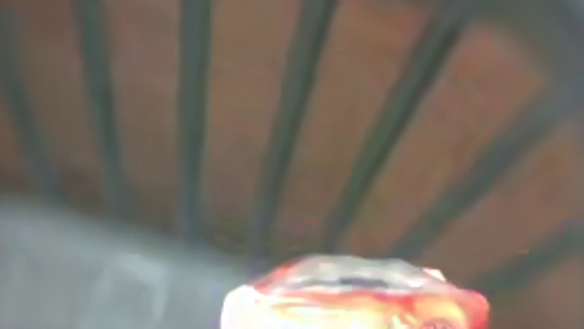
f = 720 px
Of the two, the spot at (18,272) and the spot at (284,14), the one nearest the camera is the spot at (284,14).
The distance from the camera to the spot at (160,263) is three hundred fifty-one millimetres.
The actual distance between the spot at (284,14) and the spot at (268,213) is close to one hundred twenty-three millimetres.
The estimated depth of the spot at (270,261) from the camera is three hundred forty-six millimetres.
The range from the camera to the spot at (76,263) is three hundred forty-seven millimetres.
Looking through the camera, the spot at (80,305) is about three hundred forty millimetres away.
